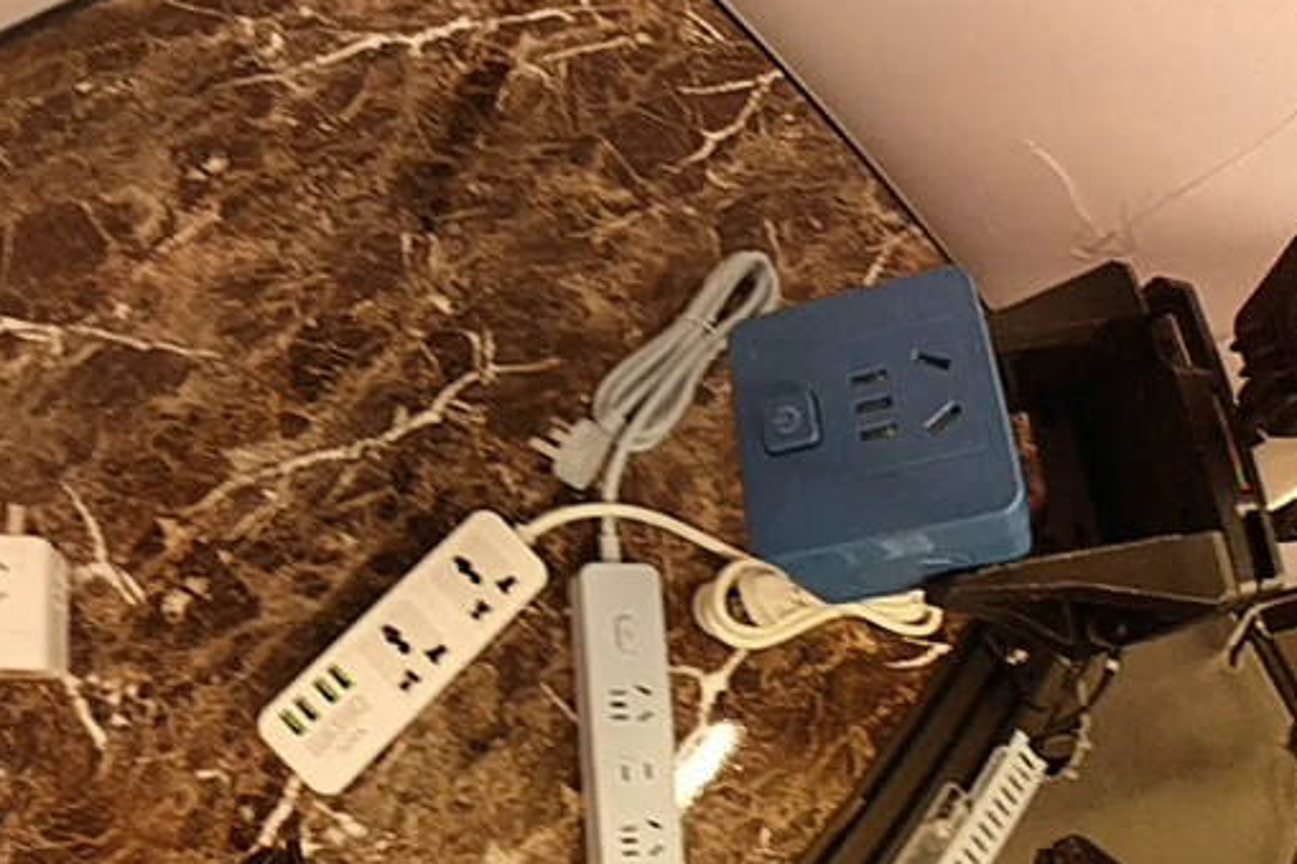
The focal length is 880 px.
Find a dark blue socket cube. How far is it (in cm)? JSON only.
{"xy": [872, 426], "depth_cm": 17.9}
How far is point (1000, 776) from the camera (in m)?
0.548
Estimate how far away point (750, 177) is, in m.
0.635
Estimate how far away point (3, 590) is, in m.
0.290
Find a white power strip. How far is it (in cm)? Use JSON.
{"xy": [352, 702], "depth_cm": 36.9}
